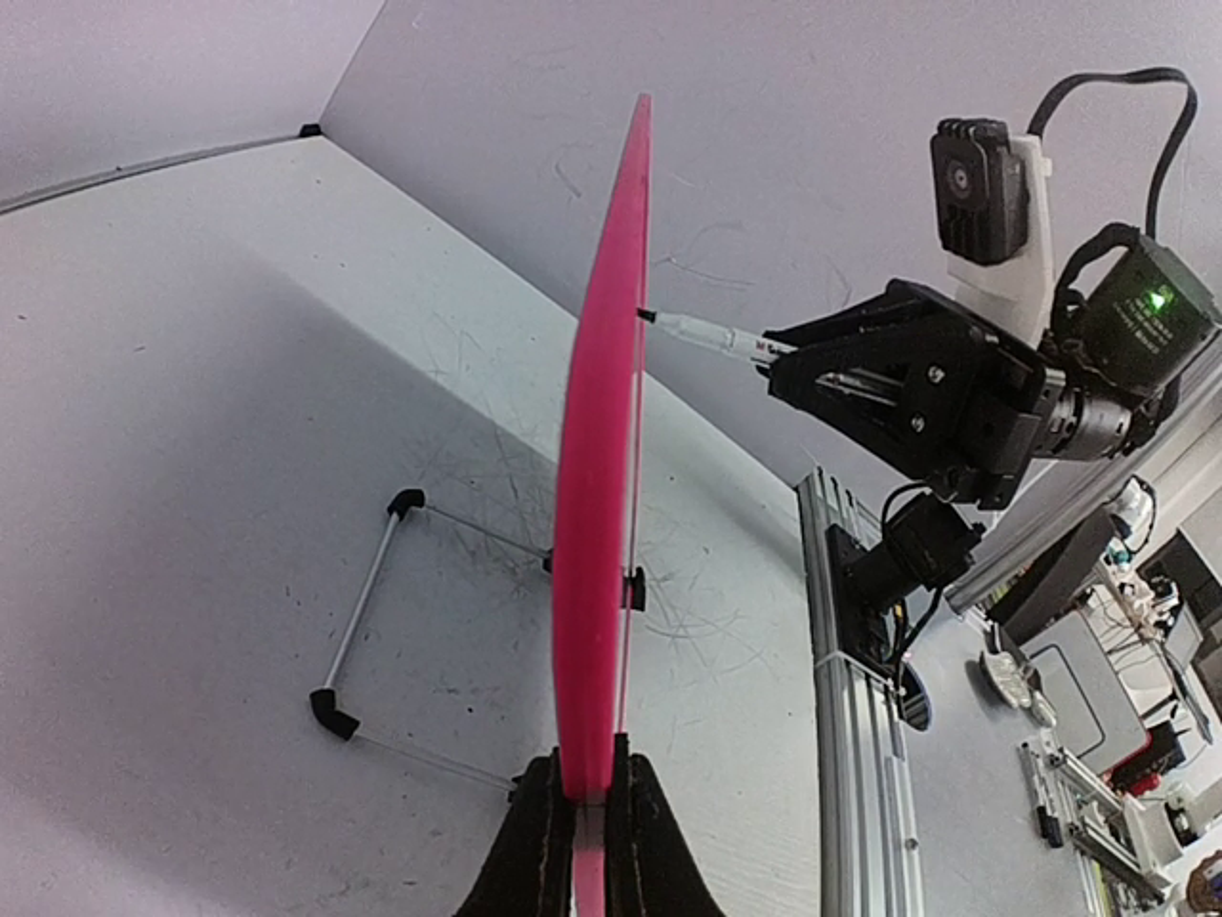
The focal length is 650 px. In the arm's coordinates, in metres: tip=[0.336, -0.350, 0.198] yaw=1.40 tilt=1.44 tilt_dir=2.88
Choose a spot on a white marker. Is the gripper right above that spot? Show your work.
White marker: at (732, 342)
Where the gripper would land: below the image
Offset right in the image ≈ 0.041 m
Offset up in the image ≈ 0.158 m
Image right, in the arm's axes = (cos(yaw), sin(yaw)) = (cos(1.40), sin(1.40)) = (0.170, 0.985)
Image up, in the arm's axes = (-sin(yaw), cos(yaw)) = (-0.985, 0.170)
Move = offset right × image right + offset up × image up = 0.041 × (0.170, 0.985) + 0.158 × (-0.985, 0.170) = (-0.149, 0.067) m
Target = tip + move = (0.336, -0.350) + (-0.149, 0.067) = (0.187, -0.283) m
Distance to move = √((-0.149)² + 0.067²) = 0.163 m
Lined up (within 0.02 m)? 0.163 ≥ 0.02, so no
